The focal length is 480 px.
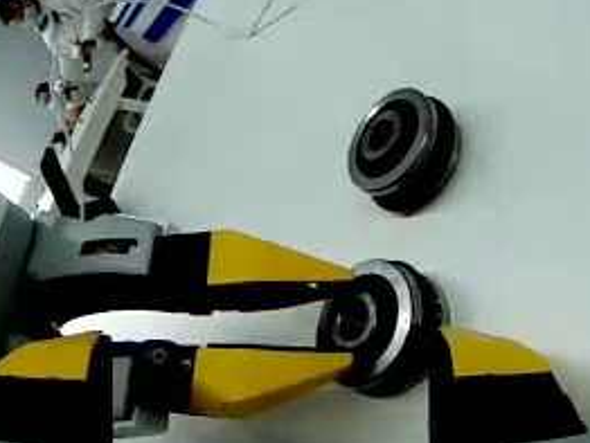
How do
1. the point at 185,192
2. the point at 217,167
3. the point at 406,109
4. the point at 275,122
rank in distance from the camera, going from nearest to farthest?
1. the point at 406,109
2. the point at 275,122
3. the point at 217,167
4. the point at 185,192

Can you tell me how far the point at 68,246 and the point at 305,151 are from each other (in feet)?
0.442

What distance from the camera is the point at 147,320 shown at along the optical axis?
0.354 meters

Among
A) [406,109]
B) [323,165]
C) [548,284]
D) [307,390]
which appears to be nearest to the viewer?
[548,284]

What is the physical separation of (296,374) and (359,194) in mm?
93

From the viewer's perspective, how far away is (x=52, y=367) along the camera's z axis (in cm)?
9.0

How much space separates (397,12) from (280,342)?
0.568 feet

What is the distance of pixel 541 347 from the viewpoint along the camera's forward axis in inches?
4.37

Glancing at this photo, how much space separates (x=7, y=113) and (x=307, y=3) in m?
4.148

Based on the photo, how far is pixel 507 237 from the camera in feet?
0.437

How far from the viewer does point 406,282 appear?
13.6 centimetres

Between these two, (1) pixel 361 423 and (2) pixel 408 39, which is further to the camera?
(2) pixel 408 39

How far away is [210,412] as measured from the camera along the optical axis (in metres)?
0.131

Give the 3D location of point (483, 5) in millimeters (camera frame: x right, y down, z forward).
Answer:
(80, -86, 173)

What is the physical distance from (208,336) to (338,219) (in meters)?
0.111

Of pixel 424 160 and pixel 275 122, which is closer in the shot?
pixel 424 160

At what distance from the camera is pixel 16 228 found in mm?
154

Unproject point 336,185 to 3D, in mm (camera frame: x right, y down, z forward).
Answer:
(19, -16, 218)

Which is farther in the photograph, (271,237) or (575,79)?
(271,237)

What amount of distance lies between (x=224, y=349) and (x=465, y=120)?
114 mm

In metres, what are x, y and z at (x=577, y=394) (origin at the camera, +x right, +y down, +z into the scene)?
(0.068, 0.046, 0.097)

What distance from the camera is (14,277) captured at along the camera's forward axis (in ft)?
0.507

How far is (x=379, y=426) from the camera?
0.145m
